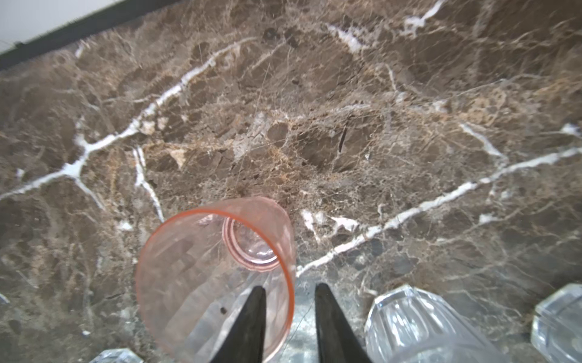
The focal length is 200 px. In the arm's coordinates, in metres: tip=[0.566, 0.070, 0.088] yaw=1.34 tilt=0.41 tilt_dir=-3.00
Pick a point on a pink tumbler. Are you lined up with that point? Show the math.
Pink tumbler: at (249, 252)
Going straight down, the gripper lands at: (302, 239)
Error right in the image ≈ -0.043 m
Error up in the image ≈ -0.012 m
Image right, in the arm's axes = (cos(yaw), sin(yaw)) = (cos(1.34), sin(1.34)) = (0.229, 0.973)
Image up, in the arm's axes = (-sin(yaw), cos(yaw)) = (-0.973, 0.229)
Move = error right · image right + error up · image up = -0.043 · (0.229, 0.973) + (-0.012) · (-0.973, 0.229) = (0.002, -0.045) m
Target = tip + move = (0.566, 0.070) + (0.002, -0.045) = (0.568, 0.025) m
Distance to move = √(0.002² + (-0.045)²) = 0.045 m
Lined up (within 0.02 m)? 0.045 ≥ 0.02, so no
